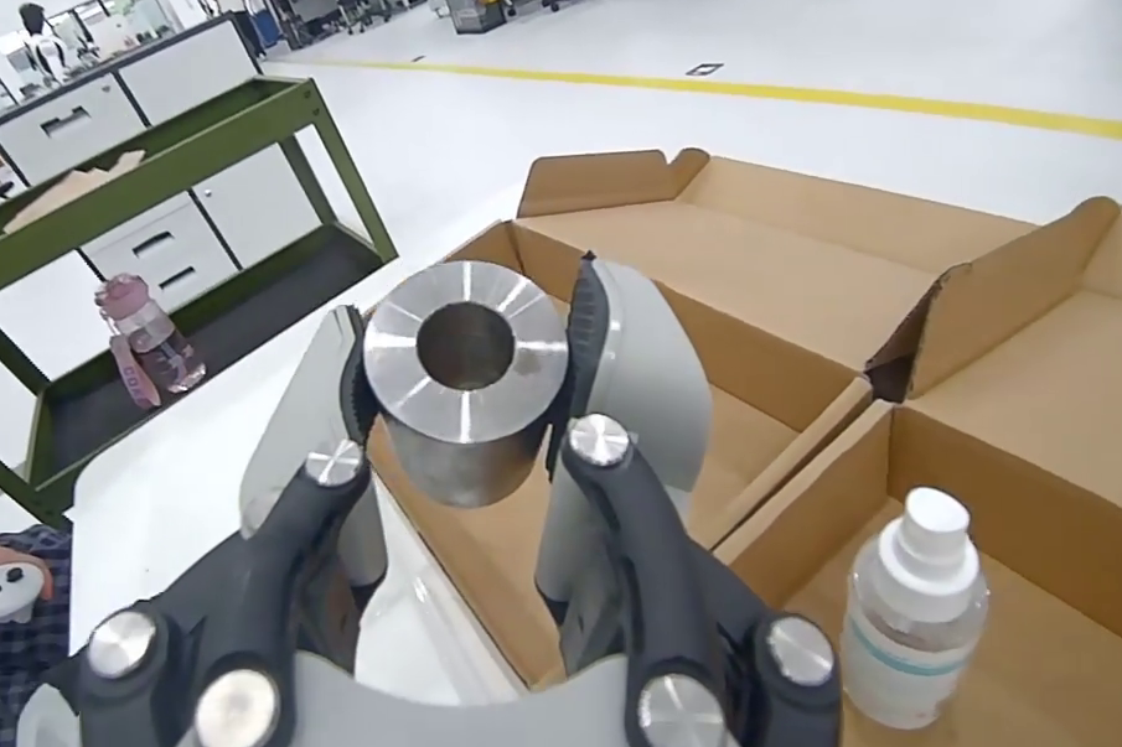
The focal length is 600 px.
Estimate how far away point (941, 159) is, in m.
1.452
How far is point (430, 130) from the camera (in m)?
3.063
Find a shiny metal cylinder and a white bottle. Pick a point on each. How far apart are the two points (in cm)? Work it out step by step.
Shiny metal cylinder: at (453, 436), depth ≈ 10.1 cm
White bottle: at (916, 586), depth ≈ 16.4 cm
Difference in the image plane ≈ 14.4 cm
Depth difference = 16.4 − 10.1 = 6.3 cm
Straight-line distance = √(difference in the image plane² + depth difference²) = √(14.4² + 6.3²) = 15.7 cm
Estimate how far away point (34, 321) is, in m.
2.735
